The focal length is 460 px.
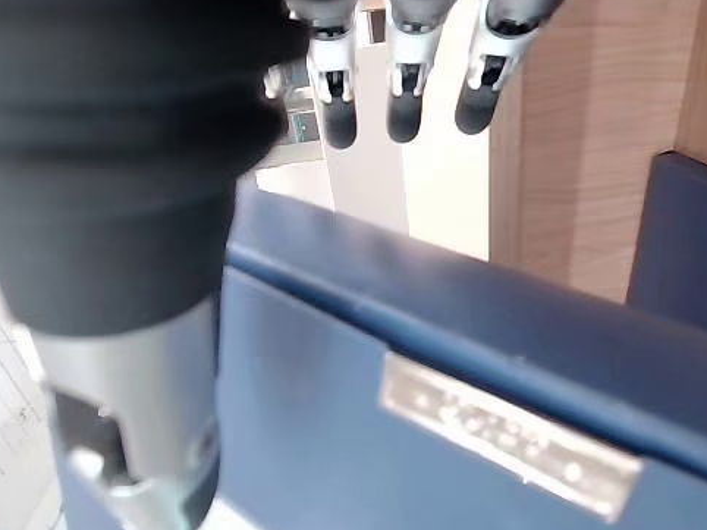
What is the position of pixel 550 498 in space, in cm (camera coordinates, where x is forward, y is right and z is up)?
(12.4, 4.9, -5.9)

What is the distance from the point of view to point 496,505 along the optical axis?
137 millimetres

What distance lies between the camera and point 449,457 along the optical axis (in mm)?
141

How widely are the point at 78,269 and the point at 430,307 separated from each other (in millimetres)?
89

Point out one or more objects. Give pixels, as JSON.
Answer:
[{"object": "folder", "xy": [486, 473]}]

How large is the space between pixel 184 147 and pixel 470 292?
94mm

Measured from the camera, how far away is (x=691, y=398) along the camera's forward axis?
12.4 centimetres

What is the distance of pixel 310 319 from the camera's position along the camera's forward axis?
0.145 meters

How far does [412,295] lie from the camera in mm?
129

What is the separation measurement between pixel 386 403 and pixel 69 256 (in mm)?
101

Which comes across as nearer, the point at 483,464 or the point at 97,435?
the point at 97,435

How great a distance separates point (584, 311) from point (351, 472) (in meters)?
0.092

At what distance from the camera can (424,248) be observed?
126 mm

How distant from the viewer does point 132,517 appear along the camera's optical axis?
0.104m

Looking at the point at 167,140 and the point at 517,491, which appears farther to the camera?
the point at 517,491

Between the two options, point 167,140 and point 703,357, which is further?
point 703,357

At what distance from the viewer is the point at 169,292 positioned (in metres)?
0.072

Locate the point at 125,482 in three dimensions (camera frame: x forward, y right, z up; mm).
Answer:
(95, -48, -45)
